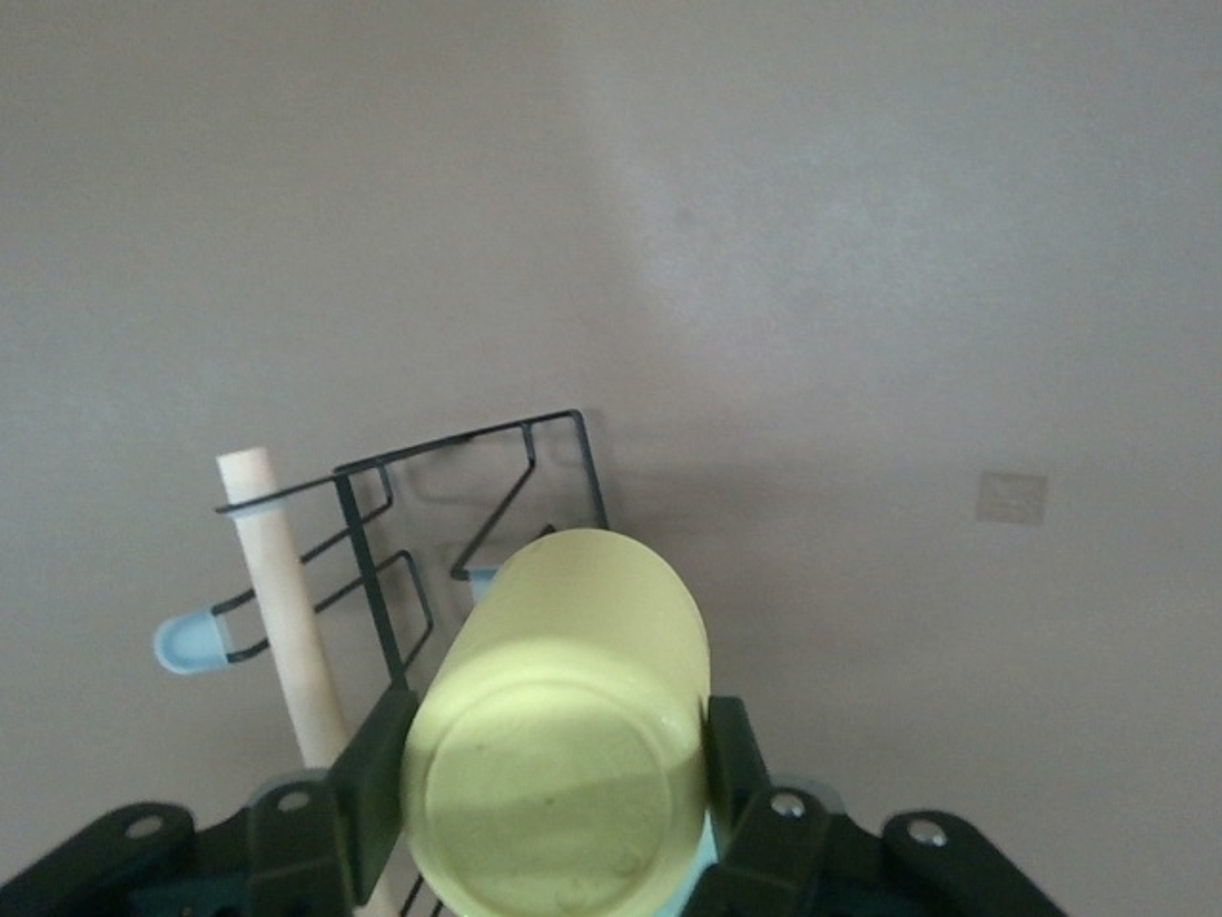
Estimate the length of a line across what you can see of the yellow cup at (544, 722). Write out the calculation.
True span ≈ 5.4 cm
Edge pixels: (413, 722), (705, 722)
Span in the image = 705 - 413 = 292 px
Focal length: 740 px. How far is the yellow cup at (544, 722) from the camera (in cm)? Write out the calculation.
Depth = focal length * true span / span in the image = 740 * 5.4 / 292 = 13.7 cm
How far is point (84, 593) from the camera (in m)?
0.412
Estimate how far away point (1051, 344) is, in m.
0.329
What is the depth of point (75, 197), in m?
0.383
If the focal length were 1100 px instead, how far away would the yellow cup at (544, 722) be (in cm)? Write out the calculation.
Depth = focal length * true span / span in the image = 1100 * 5.4 / 292 = 20.3 cm
